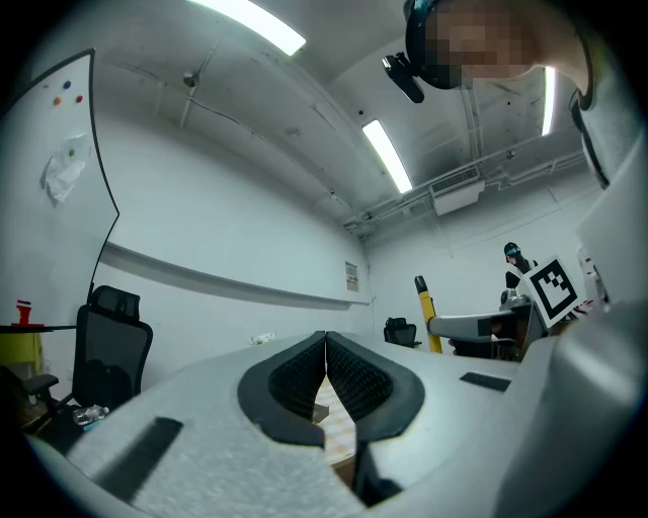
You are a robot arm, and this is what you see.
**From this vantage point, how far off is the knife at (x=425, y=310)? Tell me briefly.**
Roughly 0.18 m.

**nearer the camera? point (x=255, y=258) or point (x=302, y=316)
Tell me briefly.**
Point (x=255, y=258) is nearer.

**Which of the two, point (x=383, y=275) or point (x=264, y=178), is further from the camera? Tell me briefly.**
That would be point (x=383, y=275).

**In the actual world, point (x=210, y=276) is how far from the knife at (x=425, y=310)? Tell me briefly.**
1.58 m or so.

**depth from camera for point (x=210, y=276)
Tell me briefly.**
1.22 m, roughly.

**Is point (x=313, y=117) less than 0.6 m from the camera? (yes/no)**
no

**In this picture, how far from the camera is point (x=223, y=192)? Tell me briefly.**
Somewhere near 1.44 m.

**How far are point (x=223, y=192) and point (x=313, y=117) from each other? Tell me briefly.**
Estimated: 1.43 m.

